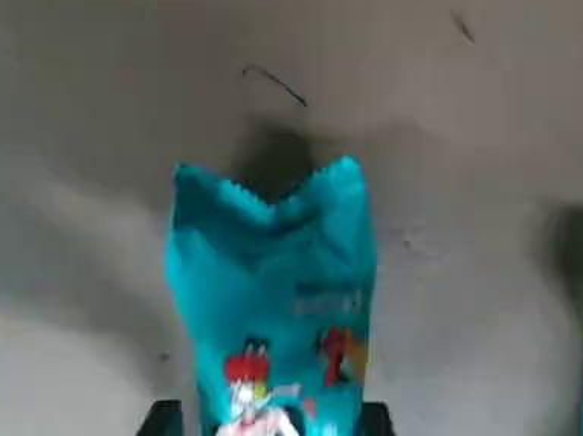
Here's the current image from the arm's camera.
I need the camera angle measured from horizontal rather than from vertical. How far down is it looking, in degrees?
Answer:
79°
